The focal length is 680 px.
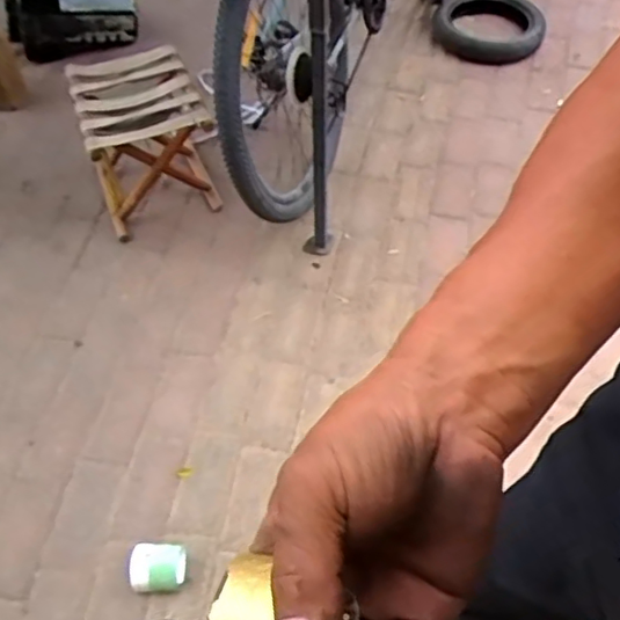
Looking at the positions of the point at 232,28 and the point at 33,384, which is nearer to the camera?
the point at 232,28

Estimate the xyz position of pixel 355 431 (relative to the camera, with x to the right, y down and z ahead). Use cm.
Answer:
(1.7, 4.6, 26.0)

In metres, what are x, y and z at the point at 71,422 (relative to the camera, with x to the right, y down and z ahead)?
(-0.470, 0.221, 1.361)

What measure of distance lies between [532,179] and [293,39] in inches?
51.97

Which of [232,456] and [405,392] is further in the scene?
[232,456]

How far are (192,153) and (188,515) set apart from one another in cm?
84.4

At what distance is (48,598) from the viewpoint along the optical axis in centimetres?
117.4

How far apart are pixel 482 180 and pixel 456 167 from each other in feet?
0.295

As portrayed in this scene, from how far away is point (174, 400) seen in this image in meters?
1.361

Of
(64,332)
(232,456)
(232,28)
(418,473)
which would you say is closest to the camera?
(418,473)

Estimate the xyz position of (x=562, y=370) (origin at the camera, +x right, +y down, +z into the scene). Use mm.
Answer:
(105, 25, 283)

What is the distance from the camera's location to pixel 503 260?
300 mm

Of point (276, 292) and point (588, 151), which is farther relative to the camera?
point (276, 292)

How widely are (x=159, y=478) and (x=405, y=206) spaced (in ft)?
2.765

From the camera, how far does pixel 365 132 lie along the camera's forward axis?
179.9cm

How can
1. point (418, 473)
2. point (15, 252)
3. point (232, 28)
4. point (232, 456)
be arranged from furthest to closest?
point (15, 252) > point (232, 456) > point (232, 28) > point (418, 473)

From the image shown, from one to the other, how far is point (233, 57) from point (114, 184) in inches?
22.39

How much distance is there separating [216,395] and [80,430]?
27.0 centimetres

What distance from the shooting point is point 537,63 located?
6.425 feet

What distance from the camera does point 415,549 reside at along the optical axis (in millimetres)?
273

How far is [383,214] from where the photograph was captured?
1701 millimetres

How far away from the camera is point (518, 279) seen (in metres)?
0.294

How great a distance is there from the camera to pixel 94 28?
1.954 metres
